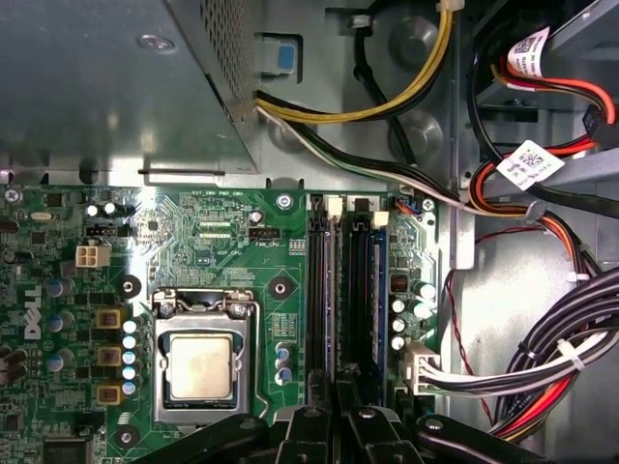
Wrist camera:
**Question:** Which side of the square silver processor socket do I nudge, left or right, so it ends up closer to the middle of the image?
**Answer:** left

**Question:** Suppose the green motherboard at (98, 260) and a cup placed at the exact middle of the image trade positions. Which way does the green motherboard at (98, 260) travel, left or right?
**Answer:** right

